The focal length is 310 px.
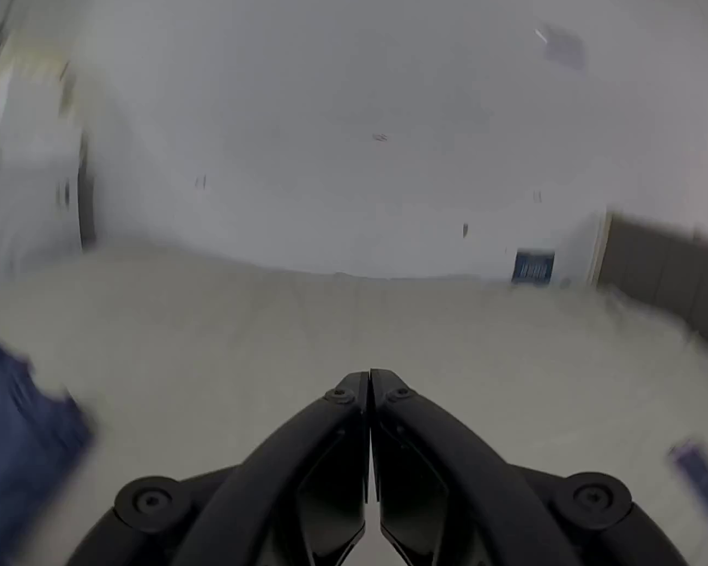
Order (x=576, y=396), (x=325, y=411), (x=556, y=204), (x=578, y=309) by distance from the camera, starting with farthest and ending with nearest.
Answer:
(x=556, y=204)
(x=578, y=309)
(x=576, y=396)
(x=325, y=411)

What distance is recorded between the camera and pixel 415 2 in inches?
30.63

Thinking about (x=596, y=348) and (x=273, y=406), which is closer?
(x=273, y=406)

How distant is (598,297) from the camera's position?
74.0cm

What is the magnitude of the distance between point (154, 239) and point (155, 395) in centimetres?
91.0

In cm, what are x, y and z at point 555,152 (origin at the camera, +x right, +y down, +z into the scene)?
(77.4, -47.9, 94.6)

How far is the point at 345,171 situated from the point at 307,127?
0.207 meters

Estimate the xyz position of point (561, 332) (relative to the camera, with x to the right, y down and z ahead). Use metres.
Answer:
(0.466, 0.127, 0.602)

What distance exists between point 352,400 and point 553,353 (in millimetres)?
598

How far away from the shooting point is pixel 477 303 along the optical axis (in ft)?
2.570

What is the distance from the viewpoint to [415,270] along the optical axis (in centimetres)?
112.8

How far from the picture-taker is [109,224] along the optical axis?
3.652 feet

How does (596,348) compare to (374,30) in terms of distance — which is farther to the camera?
(374,30)

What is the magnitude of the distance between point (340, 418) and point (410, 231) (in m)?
1.041

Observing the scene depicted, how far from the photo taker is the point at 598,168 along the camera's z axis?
3.120ft

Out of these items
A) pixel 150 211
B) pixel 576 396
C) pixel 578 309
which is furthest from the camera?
pixel 150 211

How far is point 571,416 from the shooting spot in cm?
37.4

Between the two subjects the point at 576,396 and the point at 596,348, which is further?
the point at 596,348

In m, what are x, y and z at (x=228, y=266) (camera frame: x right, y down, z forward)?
(-0.488, -0.055, 1.144)

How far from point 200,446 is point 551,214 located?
50.63 inches

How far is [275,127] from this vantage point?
967 mm

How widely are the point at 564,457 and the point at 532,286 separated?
0.664m

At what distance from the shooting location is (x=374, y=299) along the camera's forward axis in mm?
855
